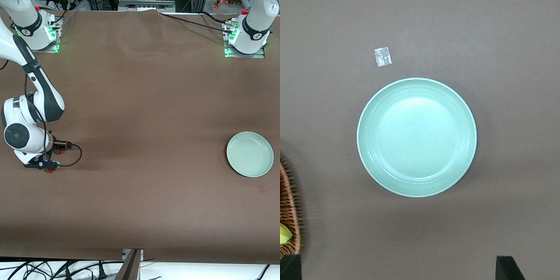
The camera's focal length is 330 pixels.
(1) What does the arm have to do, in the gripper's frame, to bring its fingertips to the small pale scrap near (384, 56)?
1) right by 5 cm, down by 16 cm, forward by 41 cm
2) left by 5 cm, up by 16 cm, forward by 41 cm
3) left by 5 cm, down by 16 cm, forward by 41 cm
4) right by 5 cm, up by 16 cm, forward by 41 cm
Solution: 2
